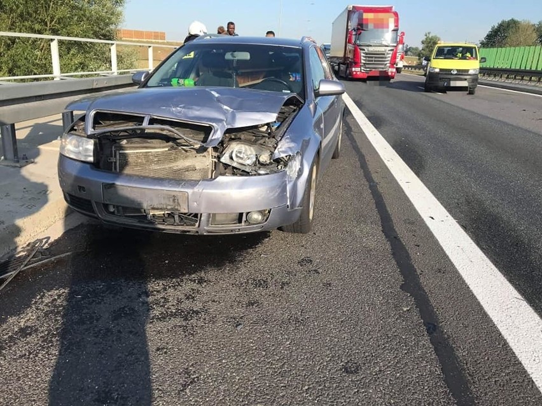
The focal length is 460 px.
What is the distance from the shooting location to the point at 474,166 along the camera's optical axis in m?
6.94

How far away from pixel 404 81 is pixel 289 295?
28627 millimetres

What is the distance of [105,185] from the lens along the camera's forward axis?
3.22 m

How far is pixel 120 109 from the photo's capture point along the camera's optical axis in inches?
130

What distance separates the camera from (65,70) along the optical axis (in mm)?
13023

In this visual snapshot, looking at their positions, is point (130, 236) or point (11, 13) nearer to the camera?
point (130, 236)

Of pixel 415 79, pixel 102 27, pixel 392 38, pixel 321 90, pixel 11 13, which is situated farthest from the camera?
pixel 415 79

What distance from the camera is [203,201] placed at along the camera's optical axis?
3.10 meters

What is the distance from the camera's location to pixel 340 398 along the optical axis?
2.13 meters

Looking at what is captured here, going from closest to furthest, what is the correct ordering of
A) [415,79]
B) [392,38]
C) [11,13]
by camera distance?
[11,13], [392,38], [415,79]

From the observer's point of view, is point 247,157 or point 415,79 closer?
point 247,157

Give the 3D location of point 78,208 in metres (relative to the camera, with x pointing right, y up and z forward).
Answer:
(-1.47, -0.04, 3.50)

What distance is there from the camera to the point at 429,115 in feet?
41.6

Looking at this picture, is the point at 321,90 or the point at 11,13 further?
the point at 11,13

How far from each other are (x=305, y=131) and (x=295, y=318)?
1.57 m

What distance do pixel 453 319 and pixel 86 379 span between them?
211 centimetres

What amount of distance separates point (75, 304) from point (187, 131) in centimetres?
141

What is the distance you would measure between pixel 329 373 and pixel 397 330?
1.98ft

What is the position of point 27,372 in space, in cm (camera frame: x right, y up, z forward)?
(-119, -83, 223)

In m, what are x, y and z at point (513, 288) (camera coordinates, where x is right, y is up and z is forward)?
(1.70, -0.60, 3.20)

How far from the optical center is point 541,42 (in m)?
67.7

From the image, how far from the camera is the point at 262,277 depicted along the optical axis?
3244mm

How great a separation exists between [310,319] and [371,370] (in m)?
0.53
